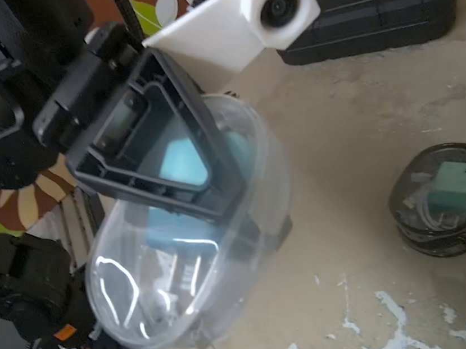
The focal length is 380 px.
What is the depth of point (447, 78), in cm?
46.8
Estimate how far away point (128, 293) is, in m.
0.15
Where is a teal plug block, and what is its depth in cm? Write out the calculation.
Pixel: (457, 193)
Opposite edges: (456, 211), (459, 162)
Apparent size = √((459 − 456)² + (211 − 162)²) = 49 px
Physical size ≈ 4.6 cm
Distance = focal length × physical size ÷ apparent size = 380 × 4.6 ÷ 49 = 35.7 cm
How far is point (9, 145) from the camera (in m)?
0.25
